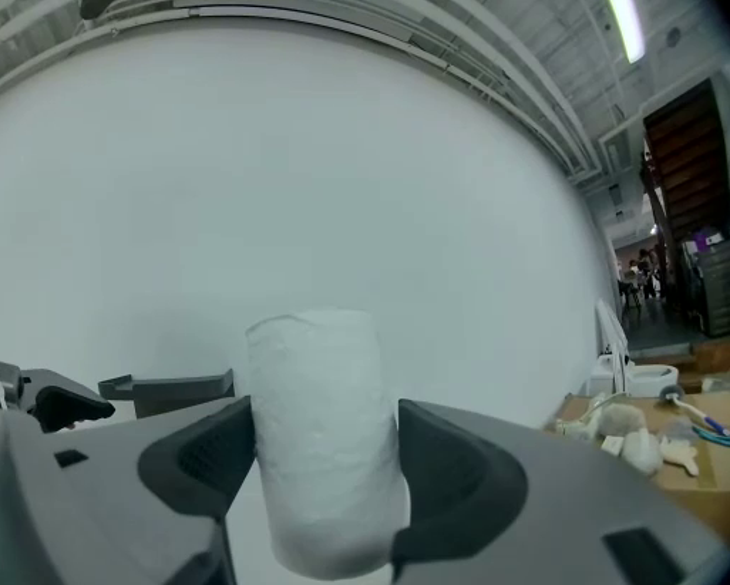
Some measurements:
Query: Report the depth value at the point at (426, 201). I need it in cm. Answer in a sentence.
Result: The camera sees the point at (426, 201) at a depth of 56.8 cm.
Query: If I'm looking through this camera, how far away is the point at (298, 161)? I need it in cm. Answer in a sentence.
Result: From the lens, the point at (298, 161) is about 41.7 cm away.
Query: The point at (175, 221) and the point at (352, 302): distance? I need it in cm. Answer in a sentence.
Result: The distance of the point at (175, 221) from the point at (352, 302) is about 36.0 cm.
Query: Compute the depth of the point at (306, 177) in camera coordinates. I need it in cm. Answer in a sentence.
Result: The z-distance from the camera to the point at (306, 177) is 41.8 cm.
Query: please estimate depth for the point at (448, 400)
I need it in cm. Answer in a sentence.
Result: Measured from the camera, the point at (448, 400) is 46.1 cm away.
